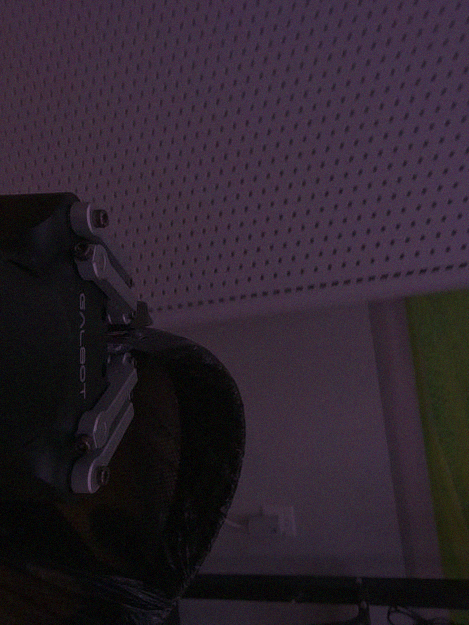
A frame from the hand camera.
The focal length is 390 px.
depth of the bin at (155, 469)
Somewhere near 28.9 cm.
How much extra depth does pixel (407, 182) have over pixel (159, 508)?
It's 14.3 cm farther away.
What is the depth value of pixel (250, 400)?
I'd estimate 102.8 cm.
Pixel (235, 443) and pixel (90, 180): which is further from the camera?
Pixel (90, 180) is the farther one.
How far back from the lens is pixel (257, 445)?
I'd estimate 103.4 cm.
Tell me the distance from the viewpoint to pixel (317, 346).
Roughly 98.9 cm.
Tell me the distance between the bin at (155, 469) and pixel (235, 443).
They're about 6.6 cm apart.
